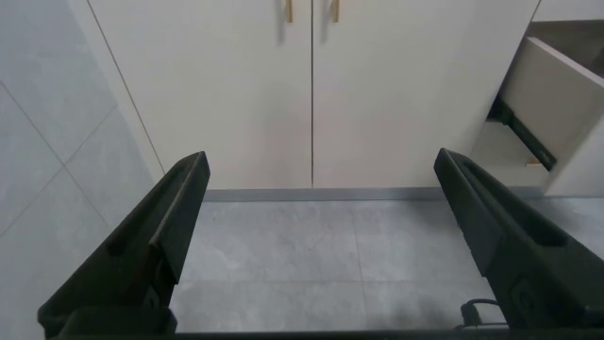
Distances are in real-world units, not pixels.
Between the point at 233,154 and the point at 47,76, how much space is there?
390 mm

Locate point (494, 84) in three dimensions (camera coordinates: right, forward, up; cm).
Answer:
(41.9, 63.8, 19.4)

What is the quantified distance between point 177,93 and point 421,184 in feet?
2.20

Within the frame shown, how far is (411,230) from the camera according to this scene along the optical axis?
87.7 centimetres

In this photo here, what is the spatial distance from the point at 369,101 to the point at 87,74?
56.9cm

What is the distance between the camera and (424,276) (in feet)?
2.53

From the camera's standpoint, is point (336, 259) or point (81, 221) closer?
point (81, 221)

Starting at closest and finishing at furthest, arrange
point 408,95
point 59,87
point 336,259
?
point 59,87, point 408,95, point 336,259

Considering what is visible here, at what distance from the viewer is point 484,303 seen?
2.368 feet

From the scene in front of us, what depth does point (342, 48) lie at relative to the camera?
23.02 inches

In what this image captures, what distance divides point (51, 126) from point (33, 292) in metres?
0.27

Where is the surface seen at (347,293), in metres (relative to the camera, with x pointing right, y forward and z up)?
(0.120, 0.743, -0.288)

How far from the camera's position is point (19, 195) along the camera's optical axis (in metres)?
0.45

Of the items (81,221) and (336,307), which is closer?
(81,221)

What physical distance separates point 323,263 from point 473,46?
59.9cm

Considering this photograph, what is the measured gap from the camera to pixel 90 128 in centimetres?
58.7

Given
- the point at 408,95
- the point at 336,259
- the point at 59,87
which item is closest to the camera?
the point at 59,87

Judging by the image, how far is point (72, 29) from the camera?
54.1cm

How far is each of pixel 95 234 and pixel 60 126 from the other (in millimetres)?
221

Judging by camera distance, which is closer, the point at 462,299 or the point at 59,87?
the point at 59,87

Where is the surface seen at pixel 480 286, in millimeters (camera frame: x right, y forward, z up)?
(457, 752, -279)

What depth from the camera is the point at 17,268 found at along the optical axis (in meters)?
0.44

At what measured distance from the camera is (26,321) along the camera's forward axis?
1.503 feet
